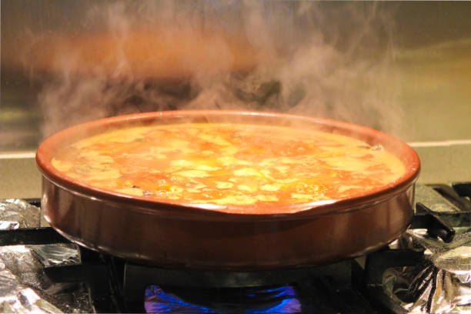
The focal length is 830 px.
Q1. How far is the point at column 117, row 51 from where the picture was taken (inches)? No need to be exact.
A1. 40 in

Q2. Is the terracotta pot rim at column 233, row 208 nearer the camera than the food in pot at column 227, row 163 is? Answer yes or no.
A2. Yes

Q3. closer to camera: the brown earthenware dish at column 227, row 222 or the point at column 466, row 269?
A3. The brown earthenware dish at column 227, row 222

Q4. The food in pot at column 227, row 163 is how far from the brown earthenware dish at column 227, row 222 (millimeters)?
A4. 172 mm

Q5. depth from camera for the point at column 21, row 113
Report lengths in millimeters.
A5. 1015 mm

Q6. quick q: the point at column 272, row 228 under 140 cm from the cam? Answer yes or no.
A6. Yes

